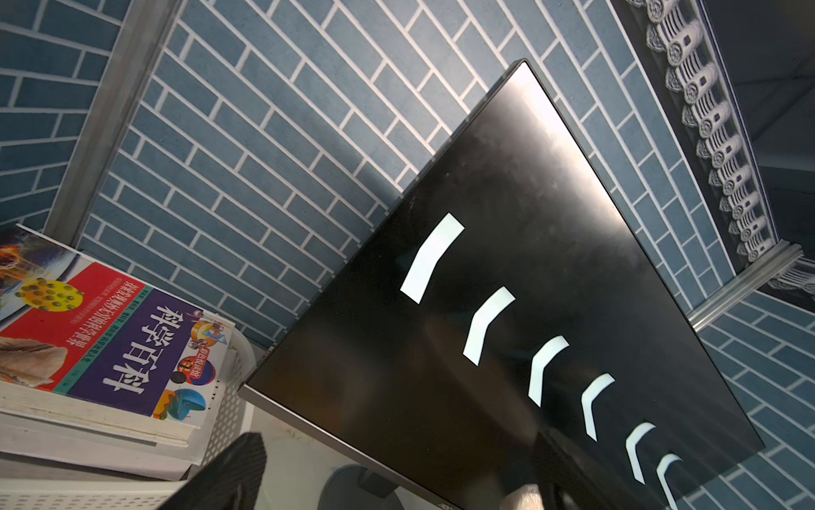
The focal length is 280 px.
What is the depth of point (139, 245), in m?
0.512
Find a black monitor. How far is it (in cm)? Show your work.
Location: (496, 346)
Endpoints: (331, 445), (644, 252)
Size in pixels = √((644 - 331)² + (445 - 252)²) = 368 px
Real size ≈ 37.5 cm
Depth = focal length · real size / size in pixels = 280 · 37.5 / 368 = 28.5 cm
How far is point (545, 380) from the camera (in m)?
0.318
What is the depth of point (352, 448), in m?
0.336
